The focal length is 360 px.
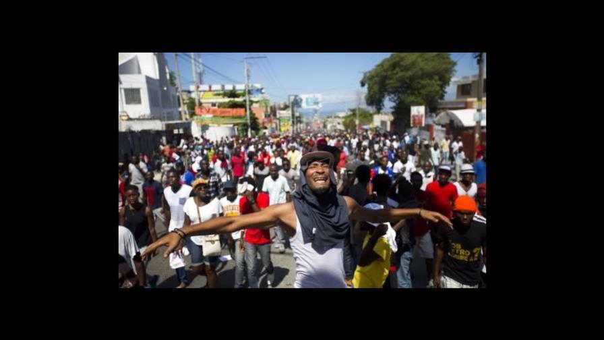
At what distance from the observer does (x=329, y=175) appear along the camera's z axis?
2.59m

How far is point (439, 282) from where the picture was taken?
3.88 metres

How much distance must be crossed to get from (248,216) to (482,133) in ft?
68.6

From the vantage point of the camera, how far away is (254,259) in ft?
15.4

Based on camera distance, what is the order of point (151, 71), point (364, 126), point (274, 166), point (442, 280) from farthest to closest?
point (364, 126), point (151, 71), point (274, 166), point (442, 280)

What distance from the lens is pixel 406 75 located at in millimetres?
37219

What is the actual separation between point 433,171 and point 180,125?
2497 cm

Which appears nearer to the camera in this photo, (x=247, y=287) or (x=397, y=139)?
(x=247, y=287)

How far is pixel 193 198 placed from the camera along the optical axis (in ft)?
15.6

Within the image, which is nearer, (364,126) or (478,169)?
(478,169)

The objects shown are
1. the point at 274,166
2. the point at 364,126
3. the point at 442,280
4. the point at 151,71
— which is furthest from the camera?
the point at 364,126

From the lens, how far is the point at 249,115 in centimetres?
3156

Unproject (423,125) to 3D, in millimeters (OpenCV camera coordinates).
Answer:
(10721, -3950, 31844)

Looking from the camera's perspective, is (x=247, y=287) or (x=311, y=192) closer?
(x=311, y=192)

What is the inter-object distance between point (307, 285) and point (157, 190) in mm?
5098

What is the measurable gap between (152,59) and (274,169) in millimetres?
34087

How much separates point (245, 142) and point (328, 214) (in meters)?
17.6

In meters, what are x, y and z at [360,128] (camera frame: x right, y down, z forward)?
(10.04, -7.14, 62.25)

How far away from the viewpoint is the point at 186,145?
19391 mm

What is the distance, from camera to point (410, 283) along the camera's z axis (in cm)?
440

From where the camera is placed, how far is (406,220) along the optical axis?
4516mm

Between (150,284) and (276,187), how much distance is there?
2.68 m

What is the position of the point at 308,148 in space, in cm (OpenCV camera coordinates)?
(26, -85, 1440)
